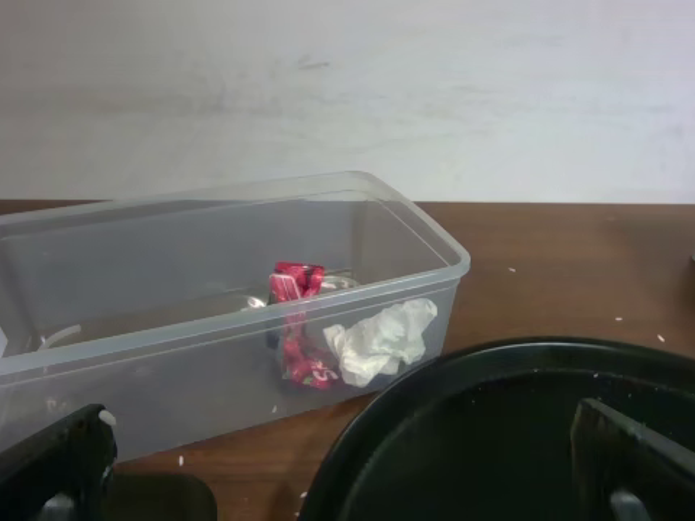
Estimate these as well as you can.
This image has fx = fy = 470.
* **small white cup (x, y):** Not in the image.
* **the point at (197, 225) → the point at (181, 294) length (mm):** 68
* **far object the point at (365, 324) vs the point at (48, 472):** point at (365, 324)
* **the point at (575, 407)/the pale wall at (314, 87) farther from lens:** pale wall at (314, 87)
